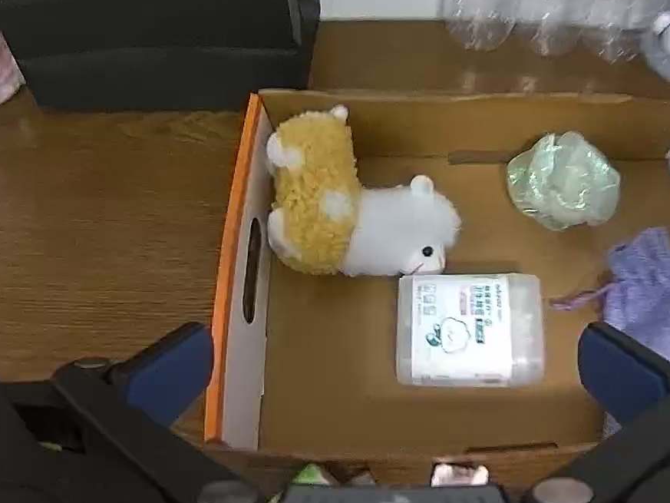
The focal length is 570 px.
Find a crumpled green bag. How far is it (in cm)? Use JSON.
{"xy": [563, 180], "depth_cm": 36.0}
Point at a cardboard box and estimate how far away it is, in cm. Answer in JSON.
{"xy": [235, 210], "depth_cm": 31.8}
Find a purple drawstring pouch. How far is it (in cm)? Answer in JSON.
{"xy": [658, 291], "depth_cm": 31.9}
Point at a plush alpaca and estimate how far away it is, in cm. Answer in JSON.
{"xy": [354, 214], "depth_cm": 34.2}
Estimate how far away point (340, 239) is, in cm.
33.5
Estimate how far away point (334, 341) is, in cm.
35.0
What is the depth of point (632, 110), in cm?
38.3
